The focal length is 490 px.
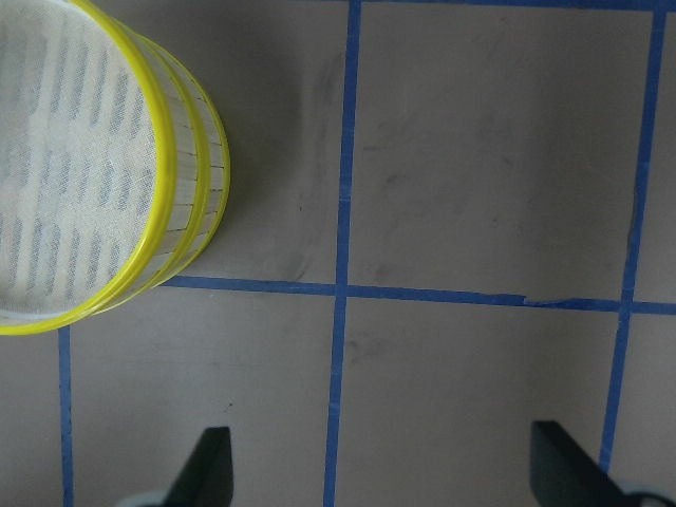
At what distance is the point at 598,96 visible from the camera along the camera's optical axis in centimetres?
38.4

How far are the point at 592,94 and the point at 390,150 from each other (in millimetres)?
164

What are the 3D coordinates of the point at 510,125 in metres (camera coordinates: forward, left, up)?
(0.390, -0.133, 0.100)

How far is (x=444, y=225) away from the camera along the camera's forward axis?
40.3 centimetres

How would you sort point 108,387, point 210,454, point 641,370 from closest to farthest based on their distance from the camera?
1. point 210,454
2. point 641,370
3. point 108,387

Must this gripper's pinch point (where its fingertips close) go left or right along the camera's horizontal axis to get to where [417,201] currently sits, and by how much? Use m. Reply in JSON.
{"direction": "right", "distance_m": 0.050}

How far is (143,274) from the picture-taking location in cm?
30.5

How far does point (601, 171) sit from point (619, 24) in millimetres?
113

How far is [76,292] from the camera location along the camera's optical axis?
0.333 metres

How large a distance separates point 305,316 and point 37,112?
0.245m

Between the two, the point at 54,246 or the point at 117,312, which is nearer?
the point at 54,246

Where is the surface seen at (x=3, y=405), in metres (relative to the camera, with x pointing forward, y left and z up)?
(0.445, 0.313, -0.142)

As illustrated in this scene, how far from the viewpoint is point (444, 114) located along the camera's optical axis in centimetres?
39.2

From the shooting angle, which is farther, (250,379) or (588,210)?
(250,379)

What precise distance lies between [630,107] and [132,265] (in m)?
0.383

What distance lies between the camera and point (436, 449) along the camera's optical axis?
1.408 feet

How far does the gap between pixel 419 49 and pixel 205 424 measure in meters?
0.368

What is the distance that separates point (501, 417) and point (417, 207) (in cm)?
19.6

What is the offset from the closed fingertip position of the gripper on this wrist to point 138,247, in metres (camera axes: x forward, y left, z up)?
(0.129, 0.132, 0.062)

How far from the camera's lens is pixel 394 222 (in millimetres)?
405

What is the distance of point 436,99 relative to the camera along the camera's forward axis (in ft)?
1.281

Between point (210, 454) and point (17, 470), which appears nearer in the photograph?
point (210, 454)

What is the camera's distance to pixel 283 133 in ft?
1.312

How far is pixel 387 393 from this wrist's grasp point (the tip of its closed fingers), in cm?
27.4

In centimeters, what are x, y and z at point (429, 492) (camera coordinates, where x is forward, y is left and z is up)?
(43.5, -7.6, -21.6)

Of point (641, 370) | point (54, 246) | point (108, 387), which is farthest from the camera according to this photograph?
point (108, 387)

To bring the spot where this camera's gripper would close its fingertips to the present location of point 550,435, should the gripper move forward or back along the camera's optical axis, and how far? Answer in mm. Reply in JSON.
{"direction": "back", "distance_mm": 27}
